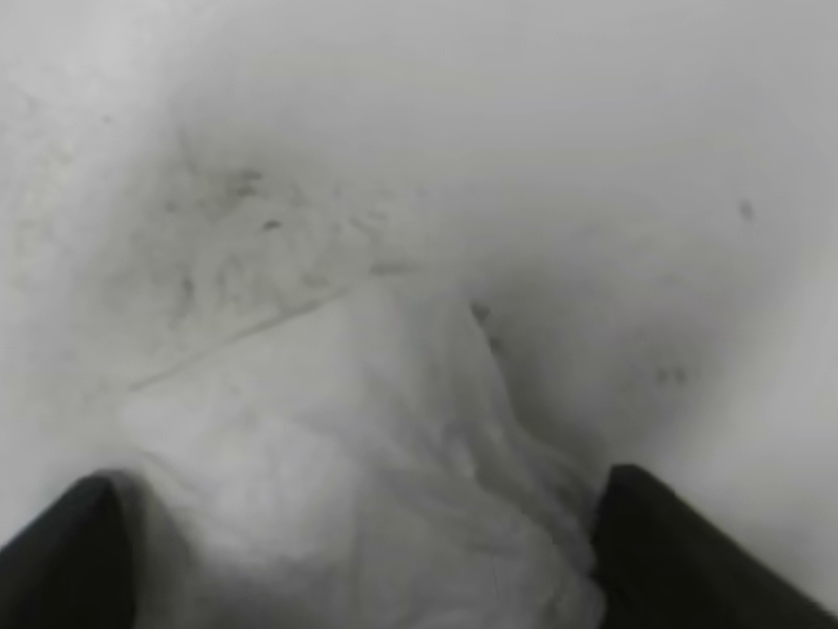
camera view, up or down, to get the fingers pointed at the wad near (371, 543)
up
